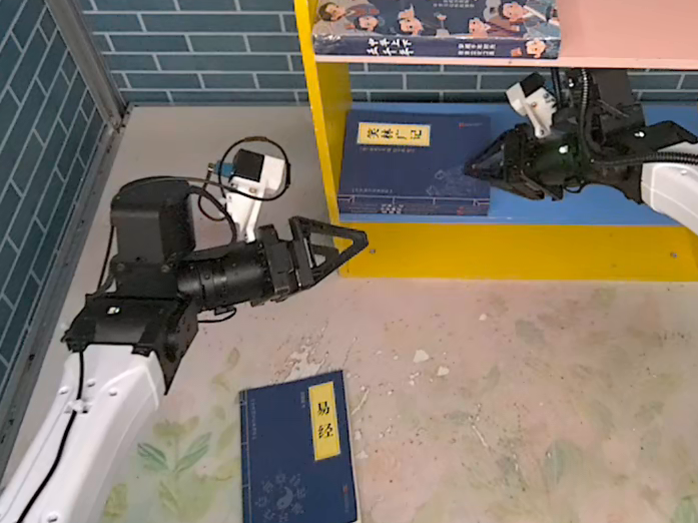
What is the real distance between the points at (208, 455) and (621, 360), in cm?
52.2
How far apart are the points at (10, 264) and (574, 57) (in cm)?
79.5
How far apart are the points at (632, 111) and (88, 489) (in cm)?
59.0
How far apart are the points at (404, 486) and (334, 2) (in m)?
0.55
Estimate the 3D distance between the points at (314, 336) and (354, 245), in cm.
31.7
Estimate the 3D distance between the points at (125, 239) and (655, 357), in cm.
67.2
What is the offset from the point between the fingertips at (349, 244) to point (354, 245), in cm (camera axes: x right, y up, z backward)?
1.0, 0.3, 4.4
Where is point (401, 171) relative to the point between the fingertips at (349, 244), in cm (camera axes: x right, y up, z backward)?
4.4, 7.5, -17.7
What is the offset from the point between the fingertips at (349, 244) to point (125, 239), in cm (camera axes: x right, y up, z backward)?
-16.5, 1.9, 15.1
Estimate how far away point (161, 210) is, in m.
0.61
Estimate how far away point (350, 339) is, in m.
0.97
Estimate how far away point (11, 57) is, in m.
1.00
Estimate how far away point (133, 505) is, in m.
0.84
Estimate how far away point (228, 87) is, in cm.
126.6
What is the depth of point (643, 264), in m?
1.03
